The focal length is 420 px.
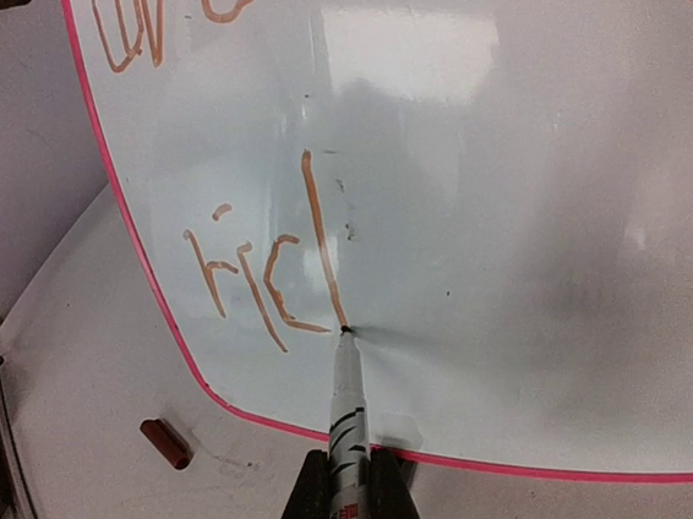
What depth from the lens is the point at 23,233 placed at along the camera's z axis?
1.397 ft

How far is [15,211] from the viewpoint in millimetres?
408

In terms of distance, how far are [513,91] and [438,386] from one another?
0.097 meters

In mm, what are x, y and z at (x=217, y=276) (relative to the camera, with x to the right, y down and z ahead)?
(-50, 7, 160)

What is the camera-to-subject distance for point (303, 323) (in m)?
0.151

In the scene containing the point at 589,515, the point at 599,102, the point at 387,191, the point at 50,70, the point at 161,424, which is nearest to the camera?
the point at 599,102

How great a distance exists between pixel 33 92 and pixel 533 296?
53.4 centimetres

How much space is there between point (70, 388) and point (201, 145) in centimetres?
29.0

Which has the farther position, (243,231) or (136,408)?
(136,408)

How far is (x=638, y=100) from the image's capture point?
7.6cm

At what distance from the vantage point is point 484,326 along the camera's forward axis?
0.396 feet

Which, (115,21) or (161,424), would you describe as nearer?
(115,21)

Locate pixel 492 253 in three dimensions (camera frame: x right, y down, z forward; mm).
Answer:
(40, -1, 110)

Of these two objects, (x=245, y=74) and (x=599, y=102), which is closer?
(x=599, y=102)

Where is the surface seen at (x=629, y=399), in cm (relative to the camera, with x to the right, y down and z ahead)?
(9.1, 4.6, 11.0)

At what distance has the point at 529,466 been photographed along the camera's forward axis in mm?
139

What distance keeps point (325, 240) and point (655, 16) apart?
0.111 meters

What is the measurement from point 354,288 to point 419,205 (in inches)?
1.45

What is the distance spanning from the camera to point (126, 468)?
0.234 meters

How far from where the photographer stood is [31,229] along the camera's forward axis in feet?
1.419

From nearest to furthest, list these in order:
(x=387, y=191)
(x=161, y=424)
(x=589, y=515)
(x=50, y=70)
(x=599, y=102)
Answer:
(x=599, y=102) < (x=387, y=191) < (x=589, y=515) < (x=161, y=424) < (x=50, y=70)

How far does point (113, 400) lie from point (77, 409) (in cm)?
4.8

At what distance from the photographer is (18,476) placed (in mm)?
262
